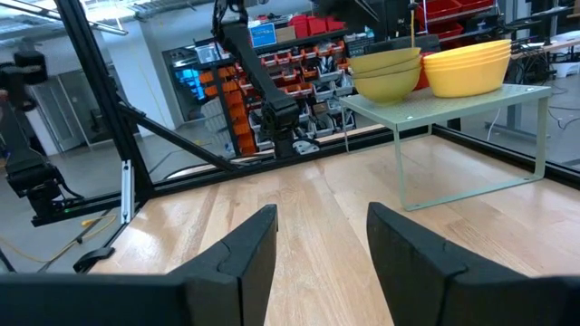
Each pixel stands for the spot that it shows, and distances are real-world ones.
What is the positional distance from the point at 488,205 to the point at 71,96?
5496 millimetres

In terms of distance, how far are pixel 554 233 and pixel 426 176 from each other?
210mm

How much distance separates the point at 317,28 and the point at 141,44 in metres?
3.720

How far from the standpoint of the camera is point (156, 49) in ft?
15.378

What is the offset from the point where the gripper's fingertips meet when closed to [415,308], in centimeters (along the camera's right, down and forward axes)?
(2.0, 1.7, -3.7)

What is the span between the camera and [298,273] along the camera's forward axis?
360 mm

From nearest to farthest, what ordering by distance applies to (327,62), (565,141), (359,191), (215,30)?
(359,191) < (215,30) < (327,62) < (565,141)

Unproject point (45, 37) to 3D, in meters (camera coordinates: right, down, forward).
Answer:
(-3.514, -1.820, 4.153)

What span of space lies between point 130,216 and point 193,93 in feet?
15.577

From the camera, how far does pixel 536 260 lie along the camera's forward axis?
298 millimetres

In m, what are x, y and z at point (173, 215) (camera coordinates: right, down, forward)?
(-0.243, 0.105, 0.605)

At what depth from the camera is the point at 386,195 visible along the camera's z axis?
1.615 ft

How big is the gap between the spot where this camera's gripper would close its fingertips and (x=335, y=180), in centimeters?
48.9

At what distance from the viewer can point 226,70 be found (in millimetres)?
2519

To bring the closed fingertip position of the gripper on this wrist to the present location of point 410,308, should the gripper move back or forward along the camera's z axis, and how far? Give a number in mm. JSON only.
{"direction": "back", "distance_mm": 35}

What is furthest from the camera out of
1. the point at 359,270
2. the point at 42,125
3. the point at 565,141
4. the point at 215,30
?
the point at 42,125

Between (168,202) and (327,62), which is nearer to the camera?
(168,202)

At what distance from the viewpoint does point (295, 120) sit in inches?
28.31

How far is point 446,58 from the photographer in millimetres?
415

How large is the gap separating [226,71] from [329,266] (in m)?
2.432

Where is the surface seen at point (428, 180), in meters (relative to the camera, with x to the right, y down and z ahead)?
(0.238, 0.028, 0.508)

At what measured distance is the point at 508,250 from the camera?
31.9cm

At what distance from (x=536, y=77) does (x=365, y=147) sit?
3470mm

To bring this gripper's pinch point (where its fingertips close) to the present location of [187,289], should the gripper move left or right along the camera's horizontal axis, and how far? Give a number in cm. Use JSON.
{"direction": "left", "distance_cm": 2.3}

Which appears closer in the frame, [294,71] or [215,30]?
[215,30]

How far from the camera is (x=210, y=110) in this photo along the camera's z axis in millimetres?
2723

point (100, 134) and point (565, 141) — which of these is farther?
point (100, 134)
